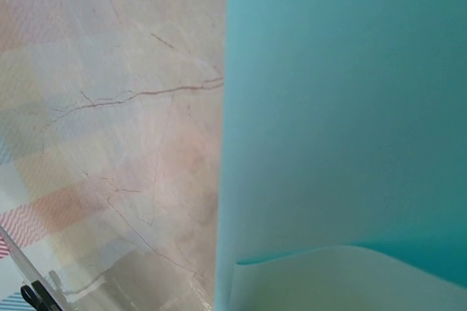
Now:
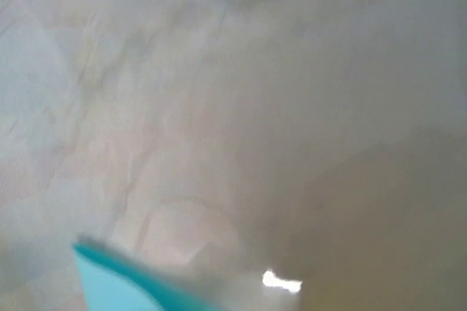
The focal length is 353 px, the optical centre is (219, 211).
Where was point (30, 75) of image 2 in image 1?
out of view
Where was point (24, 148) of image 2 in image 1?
out of view
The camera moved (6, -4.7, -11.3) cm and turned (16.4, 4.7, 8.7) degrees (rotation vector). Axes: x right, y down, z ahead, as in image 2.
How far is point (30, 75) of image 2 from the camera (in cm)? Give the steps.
Match in image 1: out of view, so can't triangulate
Estimated depth ≈ 13.6 cm
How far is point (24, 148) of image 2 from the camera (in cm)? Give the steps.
Match in image 1: out of view, so can't triangulate
Estimated depth ≈ 16.2 cm
